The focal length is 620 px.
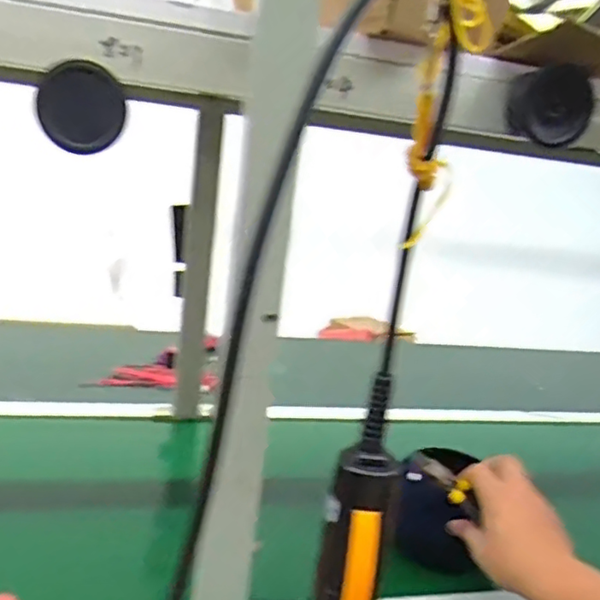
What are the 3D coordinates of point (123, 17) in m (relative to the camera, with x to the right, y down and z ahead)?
(-0.128, -0.205, 0.453)

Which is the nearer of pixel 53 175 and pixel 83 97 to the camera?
pixel 83 97

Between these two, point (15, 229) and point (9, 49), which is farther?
point (15, 229)

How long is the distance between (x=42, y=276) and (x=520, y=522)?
2.337 meters

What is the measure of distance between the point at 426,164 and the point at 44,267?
2495mm

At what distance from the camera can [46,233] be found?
8.066 ft

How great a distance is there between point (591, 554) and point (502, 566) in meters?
0.822

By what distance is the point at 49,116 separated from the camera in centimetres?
43.2

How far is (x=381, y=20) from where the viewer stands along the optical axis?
1.512ft

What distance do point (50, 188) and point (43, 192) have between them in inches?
1.43

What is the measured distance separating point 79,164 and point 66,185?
0.340 ft

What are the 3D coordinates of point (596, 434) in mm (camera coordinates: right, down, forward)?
(569, 259, 1201)

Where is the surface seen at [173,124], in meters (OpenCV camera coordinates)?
(-0.404, -0.559, 1.989)

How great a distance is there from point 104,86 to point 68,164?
204.8 centimetres

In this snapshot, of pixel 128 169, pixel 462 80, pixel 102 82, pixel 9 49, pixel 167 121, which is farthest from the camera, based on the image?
pixel 128 169

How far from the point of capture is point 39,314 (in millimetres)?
2562

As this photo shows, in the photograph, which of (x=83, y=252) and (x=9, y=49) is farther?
(x=83, y=252)

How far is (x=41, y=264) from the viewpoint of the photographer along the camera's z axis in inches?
98.78

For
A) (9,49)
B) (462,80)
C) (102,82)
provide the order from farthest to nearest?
(9,49)
(462,80)
(102,82)

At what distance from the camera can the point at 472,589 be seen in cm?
63.8

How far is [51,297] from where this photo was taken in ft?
8.393

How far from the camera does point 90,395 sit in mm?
1086

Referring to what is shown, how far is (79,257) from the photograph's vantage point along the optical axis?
2.503 meters
